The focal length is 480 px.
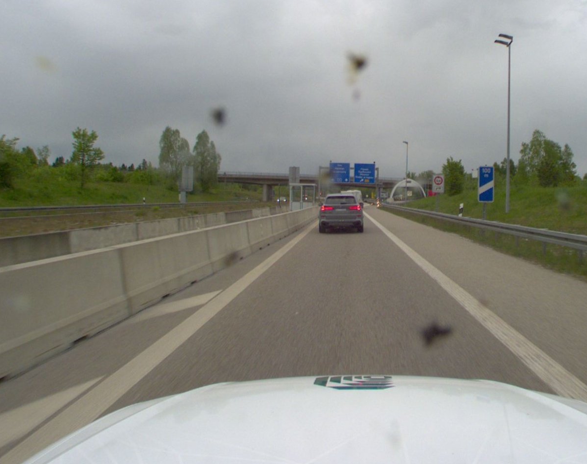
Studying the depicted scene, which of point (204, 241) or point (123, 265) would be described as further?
point (204, 241)

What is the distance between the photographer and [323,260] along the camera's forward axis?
38.4 ft

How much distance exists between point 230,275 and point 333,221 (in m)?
10.7

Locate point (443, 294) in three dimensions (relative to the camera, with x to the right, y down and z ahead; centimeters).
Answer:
(237, 96, 730)

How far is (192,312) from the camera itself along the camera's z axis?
671 cm

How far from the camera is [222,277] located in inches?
378

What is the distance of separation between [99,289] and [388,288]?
14.3 ft

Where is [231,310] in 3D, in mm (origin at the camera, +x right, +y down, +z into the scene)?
(-809, 1045, 6812)

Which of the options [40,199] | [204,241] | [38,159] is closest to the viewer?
[204,241]

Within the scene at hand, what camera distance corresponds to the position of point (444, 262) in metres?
10.9

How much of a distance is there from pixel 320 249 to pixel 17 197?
3383 cm

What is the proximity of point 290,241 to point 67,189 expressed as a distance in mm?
42234

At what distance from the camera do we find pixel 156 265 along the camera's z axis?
302 inches

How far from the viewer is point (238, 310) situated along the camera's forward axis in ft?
22.3

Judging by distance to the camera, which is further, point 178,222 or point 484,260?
point 178,222

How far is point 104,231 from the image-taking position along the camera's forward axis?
13133 millimetres

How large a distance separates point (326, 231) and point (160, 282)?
1416 cm

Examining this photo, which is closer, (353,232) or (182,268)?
(182,268)

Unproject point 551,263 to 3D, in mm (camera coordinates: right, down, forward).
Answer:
(5786, 704, 10136)

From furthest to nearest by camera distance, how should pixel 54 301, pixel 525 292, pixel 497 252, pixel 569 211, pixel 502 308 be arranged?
1. pixel 569 211
2. pixel 497 252
3. pixel 525 292
4. pixel 502 308
5. pixel 54 301

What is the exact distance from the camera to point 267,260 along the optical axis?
1205 centimetres

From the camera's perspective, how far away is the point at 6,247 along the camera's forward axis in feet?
31.3

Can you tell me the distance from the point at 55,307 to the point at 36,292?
0.32m
